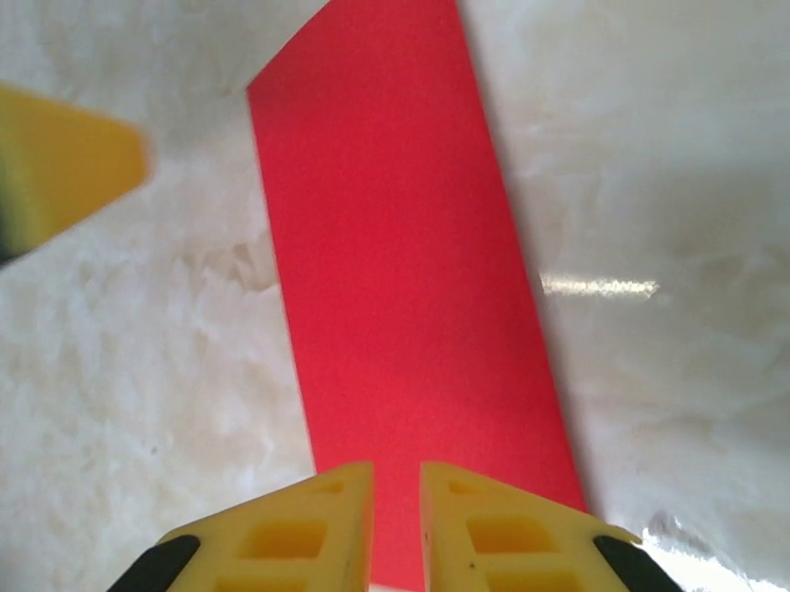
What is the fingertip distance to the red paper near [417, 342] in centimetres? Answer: Approx. 7 cm.
